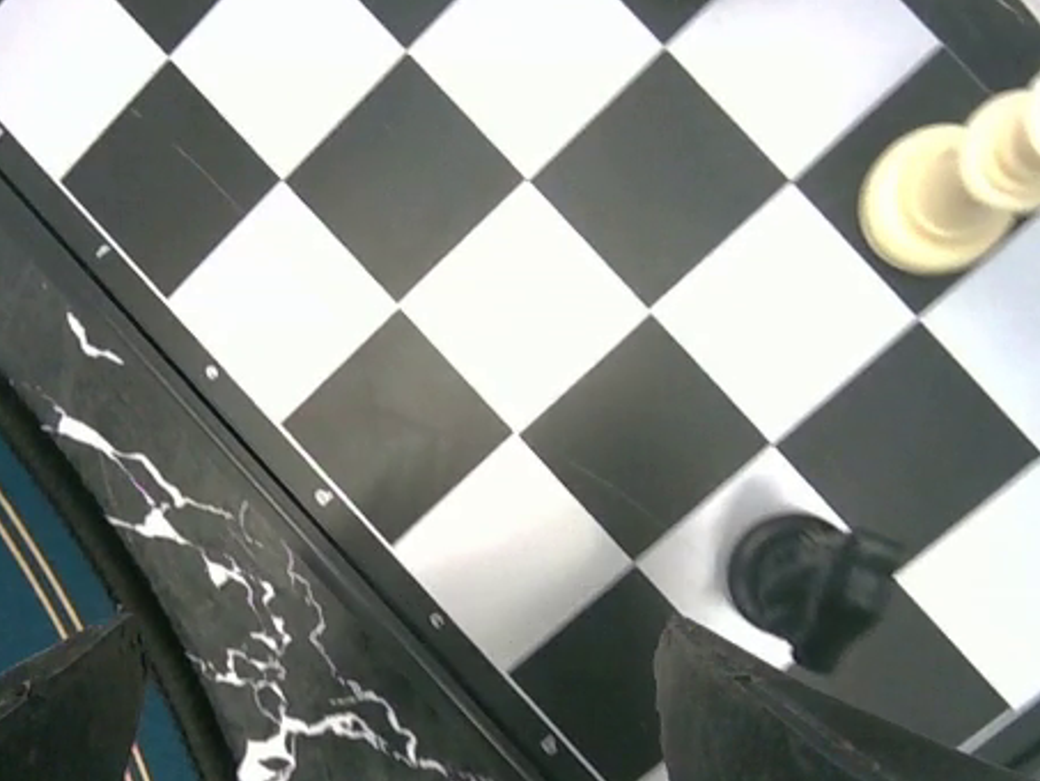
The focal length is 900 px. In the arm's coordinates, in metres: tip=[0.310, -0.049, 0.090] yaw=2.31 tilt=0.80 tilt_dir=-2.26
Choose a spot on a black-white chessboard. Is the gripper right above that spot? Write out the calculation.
Black-white chessboard: at (506, 226)
Going straight down, the gripper lands at: (424, 603)
Error right in the image ~ 0.016 m
Error up in the image ~ 0.076 m
Image right, in the arm's axes = (cos(yaw), sin(yaw)) = (cos(2.31), sin(2.31)) = (-0.674, 0.739)
Image up, in the arm's axes = (-sin(yaw), cos(yaw)) = (-0.739, -0.674)
Move = error right * image right + error up * image up = 0.016 * (-0.674, 0.739) + 0.076 * (-0.739, -0.674) = (-0.067, -0.039) m
Goal = tip + move = (0.310, -0.049) + (-0.067, -0.039) = (0.243, -0.088) m
Length of the move = sqrt((-0.067)**2 + (-0.039)**2) = 0.078 m
Lined up (within 0.02 m)? 0.078 >= 0.02, so no
